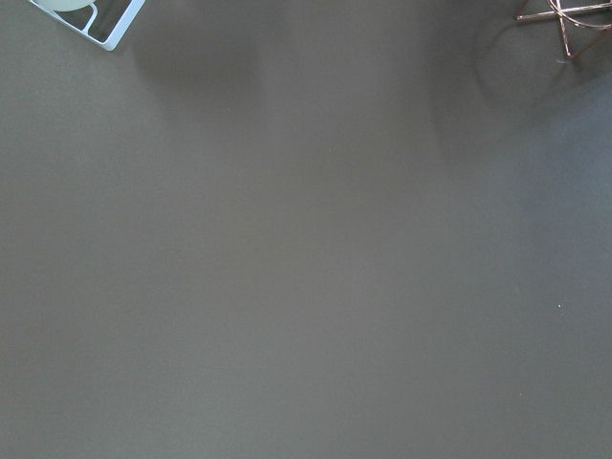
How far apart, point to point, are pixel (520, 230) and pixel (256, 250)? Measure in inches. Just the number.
9.0

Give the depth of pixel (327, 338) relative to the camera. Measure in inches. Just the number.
15.2

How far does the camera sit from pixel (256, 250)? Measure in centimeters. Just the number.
39.5

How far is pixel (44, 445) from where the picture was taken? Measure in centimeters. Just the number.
39.5

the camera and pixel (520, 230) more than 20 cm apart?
Yes.

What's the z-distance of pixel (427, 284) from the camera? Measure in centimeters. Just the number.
38.5

